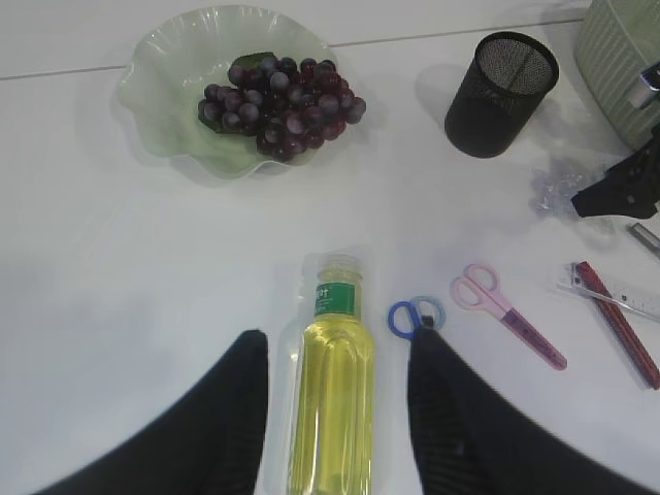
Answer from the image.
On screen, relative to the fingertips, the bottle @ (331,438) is lower.
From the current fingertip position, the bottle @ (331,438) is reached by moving 4 mm to the left, 217 mm down and 212 mm forward.
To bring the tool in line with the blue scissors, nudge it right.
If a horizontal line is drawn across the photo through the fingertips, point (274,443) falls below it.
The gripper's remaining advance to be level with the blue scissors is 321 mm.
